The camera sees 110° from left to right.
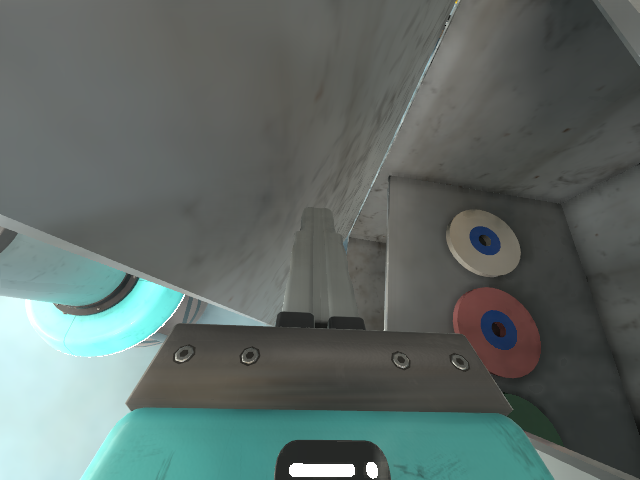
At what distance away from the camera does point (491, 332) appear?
0.480 meters

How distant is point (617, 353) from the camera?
491 mm

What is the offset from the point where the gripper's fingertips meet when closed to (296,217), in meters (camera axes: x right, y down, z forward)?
(-0.021, -0.006, 0.058)

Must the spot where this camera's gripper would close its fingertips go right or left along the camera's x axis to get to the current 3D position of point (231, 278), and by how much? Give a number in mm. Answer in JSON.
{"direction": "left", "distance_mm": 64}

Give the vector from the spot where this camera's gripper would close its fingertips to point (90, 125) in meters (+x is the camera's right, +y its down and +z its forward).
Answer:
(-0.051, -0.010, -0.115)

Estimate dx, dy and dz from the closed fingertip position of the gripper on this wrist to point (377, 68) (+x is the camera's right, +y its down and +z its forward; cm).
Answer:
(5.2, -13.1, 2.7)

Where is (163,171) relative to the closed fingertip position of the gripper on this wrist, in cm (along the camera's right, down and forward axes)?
(-4.9, -0.6, -9.3)

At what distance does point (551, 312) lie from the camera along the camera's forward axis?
52.4 cm

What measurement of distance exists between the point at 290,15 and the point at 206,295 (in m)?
0.151

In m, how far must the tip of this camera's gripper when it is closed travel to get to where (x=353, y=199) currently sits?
0.377

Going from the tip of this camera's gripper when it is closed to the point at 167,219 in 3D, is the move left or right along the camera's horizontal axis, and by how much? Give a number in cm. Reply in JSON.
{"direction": "left", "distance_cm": 5.6}

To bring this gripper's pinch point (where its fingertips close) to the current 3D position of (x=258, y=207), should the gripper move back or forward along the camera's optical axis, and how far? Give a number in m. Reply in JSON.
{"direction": "back", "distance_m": 0.022}

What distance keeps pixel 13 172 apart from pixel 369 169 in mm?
492

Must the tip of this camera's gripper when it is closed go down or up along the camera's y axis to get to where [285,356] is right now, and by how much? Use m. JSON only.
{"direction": "down", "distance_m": 0.044}

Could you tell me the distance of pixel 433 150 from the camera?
55.3 centimetres

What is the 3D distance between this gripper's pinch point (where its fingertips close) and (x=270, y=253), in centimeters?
7.3

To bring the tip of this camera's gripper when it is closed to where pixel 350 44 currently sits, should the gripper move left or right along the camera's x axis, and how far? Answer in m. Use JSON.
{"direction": "right", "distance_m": 0.020}

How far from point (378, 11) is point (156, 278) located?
0.198 metres

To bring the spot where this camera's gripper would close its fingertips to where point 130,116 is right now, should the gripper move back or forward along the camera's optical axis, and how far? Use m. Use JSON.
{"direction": "back", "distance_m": 0.109}

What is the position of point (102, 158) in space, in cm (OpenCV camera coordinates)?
(-5.6, -2.1, 5.8)
